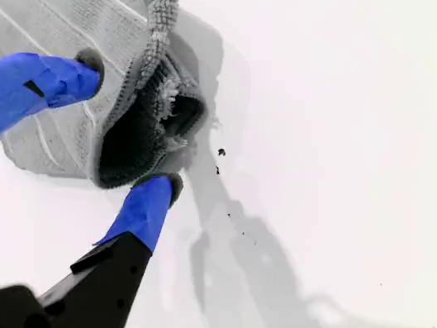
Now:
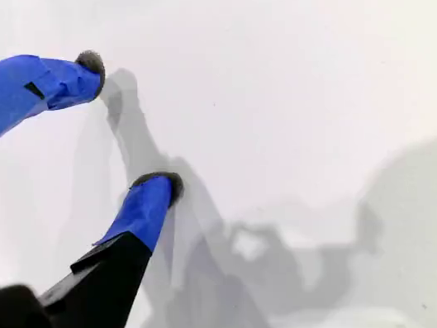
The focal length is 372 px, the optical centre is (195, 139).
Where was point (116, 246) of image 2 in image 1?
on the gripper
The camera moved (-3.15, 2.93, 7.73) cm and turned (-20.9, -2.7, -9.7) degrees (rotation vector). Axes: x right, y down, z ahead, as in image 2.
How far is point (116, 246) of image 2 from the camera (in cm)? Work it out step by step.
Same point in image 1: it moves with the camera, so can't triangulate
Estimated depth ≈ 9.2 cm
